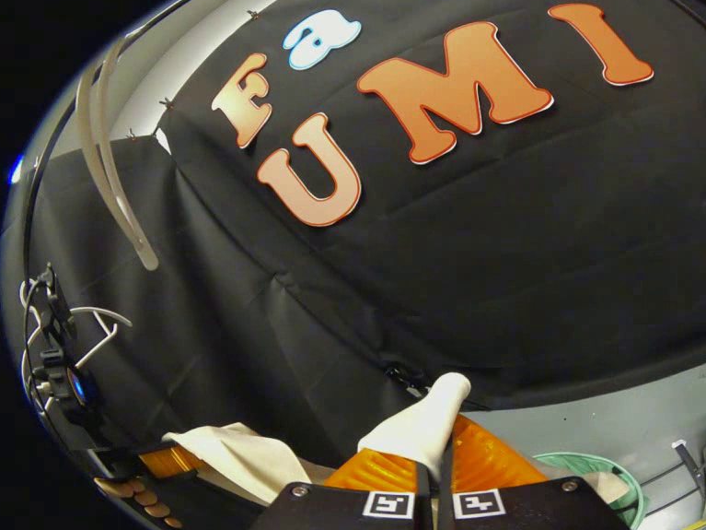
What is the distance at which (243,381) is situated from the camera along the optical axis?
86.2cm

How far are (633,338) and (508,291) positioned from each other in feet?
1.424

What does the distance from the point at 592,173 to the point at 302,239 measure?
883 mm

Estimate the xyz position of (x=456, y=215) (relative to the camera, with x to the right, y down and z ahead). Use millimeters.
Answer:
(238, -136, 652)

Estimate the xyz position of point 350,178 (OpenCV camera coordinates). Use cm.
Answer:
(-1.6, -26.0, 75.6)

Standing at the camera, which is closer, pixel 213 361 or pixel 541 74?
pixel 541 74

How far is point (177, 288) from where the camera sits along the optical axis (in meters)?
0.859

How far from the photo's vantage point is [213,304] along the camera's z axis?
93.4cm

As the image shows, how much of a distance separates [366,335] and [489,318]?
0.524m

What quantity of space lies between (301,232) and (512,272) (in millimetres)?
675

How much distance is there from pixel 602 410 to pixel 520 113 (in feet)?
3.565

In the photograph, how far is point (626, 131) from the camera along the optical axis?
35.2 cm

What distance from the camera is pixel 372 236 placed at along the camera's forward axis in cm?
82.4

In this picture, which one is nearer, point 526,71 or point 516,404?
point 526,71

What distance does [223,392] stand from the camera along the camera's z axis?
0.788m

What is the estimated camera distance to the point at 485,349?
2.723 ft

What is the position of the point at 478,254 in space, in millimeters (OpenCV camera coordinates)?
(304, -31, 671)

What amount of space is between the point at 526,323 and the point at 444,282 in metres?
0.272

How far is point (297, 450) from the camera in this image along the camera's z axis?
82.3 centimetres

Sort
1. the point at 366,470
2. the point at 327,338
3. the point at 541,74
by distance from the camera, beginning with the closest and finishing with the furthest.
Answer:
the point at 366,470
the point at 541,74
the point at 327,338

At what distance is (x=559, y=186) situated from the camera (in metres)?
0.495

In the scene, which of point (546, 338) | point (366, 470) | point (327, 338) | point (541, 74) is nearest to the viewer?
point (366, 470)
